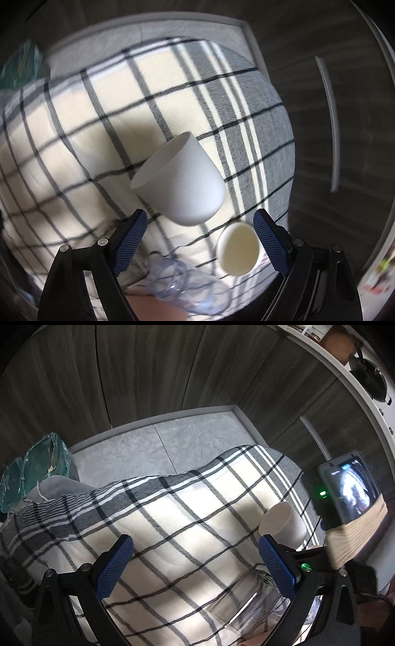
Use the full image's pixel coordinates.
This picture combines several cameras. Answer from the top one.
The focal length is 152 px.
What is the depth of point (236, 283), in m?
0.248
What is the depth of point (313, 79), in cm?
42.1
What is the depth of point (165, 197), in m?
0.102
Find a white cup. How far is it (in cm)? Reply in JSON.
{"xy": [182, 180], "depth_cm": 10.0}
